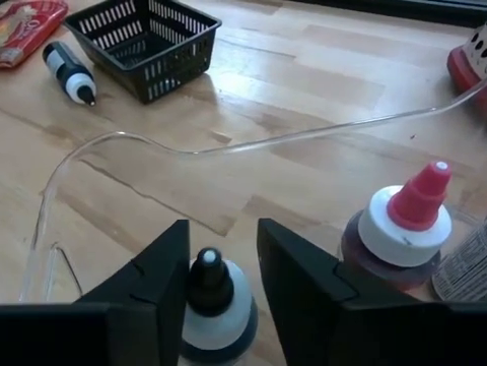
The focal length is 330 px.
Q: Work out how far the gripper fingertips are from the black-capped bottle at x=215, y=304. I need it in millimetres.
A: 25 mm
